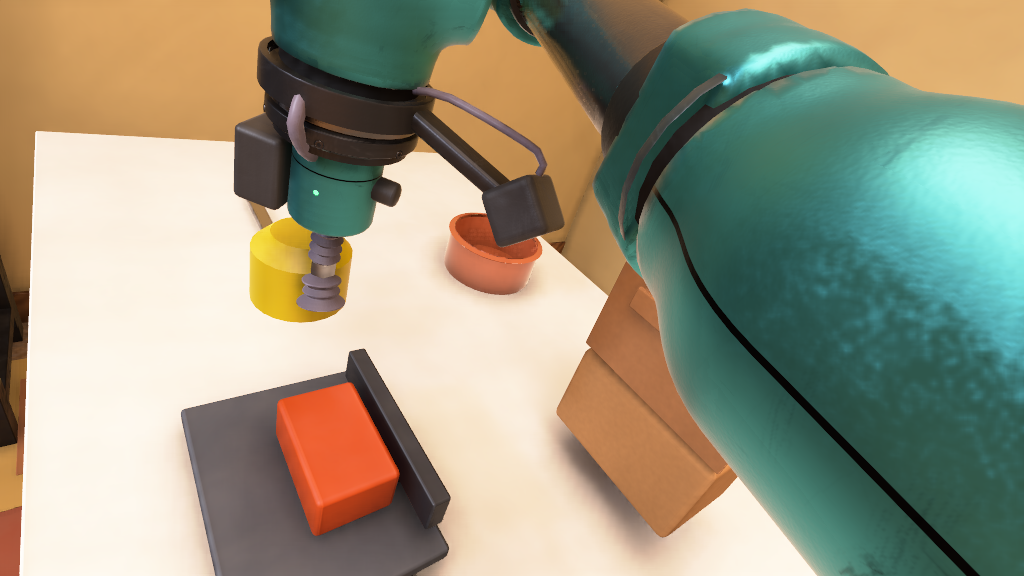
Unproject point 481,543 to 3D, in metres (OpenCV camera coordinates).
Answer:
(-0.022, 0.188, 0.356)

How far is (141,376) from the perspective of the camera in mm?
385

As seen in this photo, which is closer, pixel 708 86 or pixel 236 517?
pixel 708 86

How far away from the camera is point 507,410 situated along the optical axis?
0.47 metres

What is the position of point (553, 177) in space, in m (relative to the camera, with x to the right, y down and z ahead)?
(0.171, -0.455, 1.987)

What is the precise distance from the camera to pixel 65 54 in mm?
960

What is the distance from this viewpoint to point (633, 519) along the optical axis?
0.41 m

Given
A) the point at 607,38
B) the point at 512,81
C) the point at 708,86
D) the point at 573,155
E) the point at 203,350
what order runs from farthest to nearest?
the point at 573,155
the point at 512,81
the point at 203,350
the point at 607,38
the point at 708,86

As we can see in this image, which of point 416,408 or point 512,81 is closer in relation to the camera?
point 416,408

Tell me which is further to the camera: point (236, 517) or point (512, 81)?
point (512, 81)

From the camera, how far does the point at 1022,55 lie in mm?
1097

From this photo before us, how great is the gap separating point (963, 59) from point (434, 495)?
1.59 meters

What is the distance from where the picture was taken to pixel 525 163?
6.071 feet

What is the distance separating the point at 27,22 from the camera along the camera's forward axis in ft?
2.97

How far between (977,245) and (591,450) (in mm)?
389

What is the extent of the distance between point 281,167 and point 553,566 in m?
0.33

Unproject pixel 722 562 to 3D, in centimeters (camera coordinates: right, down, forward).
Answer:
(17.6, 22.9, 40.3)

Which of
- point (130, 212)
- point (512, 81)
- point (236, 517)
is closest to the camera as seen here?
point (236, 517)

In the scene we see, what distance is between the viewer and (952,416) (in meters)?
0.03

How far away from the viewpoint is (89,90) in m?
1.01

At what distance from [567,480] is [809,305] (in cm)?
42.2

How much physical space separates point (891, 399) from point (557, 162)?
1.99 m

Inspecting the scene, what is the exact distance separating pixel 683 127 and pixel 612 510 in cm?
41.4
